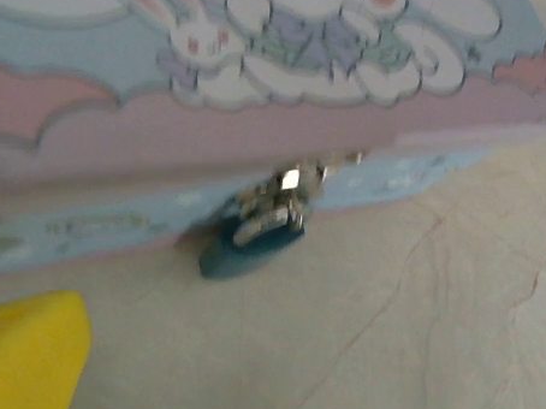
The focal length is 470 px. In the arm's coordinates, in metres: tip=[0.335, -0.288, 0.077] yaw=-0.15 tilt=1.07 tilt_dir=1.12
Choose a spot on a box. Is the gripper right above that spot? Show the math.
Box: at (304, 5)
Spot straight below the gripper: (230, 350)
Error right in the picture ~ -0.015 m (as if seen from straight overhead; perspective puts the point's pixel right of the landing spot)
Error up in the picture ~ 0.058 m
Picture right, in the arm's axes = (cos(yaw), sin(yaw)) = (cos(-0.15), sin(-0.15)) = (0.989, -0.149)
Picture up, in the arm's axes = (-sin(yaw), cos(yaw)) = (0.149, 0.989)
Move = error right * picture right + error up * picture up = -0.015 * (0.989, -0.149) + 0.058 * (0.149, 0.989) = (-0.006, 0.060) m
Goal = tip + move = (0.335, -0.288) + (-0.006, 0.060) = (0.329, -0.228) m
Length of the move = sqrt((-0.006)**2 + 0.060**2) = 0.060 m
Lined up (within 0.02 m)? 0.060 >= 0.02, so no
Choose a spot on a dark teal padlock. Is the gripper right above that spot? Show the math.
Dark teal padlock: at (245, 246)
Spot straight below the gripper: (230, 350)
Error right in the picture ~ -0.006 m (as if seen from straight overhead; perspective puts the point's pixel right of the landing spot)
Error up in the picture ~ 0.023 m
Picture right, in the arm's axes = (cos(yaw), sin(yaw)) = (cos(-0.15), sin(-0.15)) = (0.989, -0.149)
Picture up, in the arm's axes = (-sin(yaw), cos(yaw)) = (0.149, 0.989)
Move = error right * picture right + error up * picture up = -0.006 * (0.989, -0.149) + 0.023 * (0.149, 0.989) = (-0.003, 0.024) m
Goal = tip + move = (0.335, -0.288) + (-0.003, 0.024) = (0.332, -0.264) m
Length of the move = sqrt((-0.003)**2 + 0.024**2) = 0.024 m
Lined up (within 0.02 m)? 0.024 >= 0.02, so no
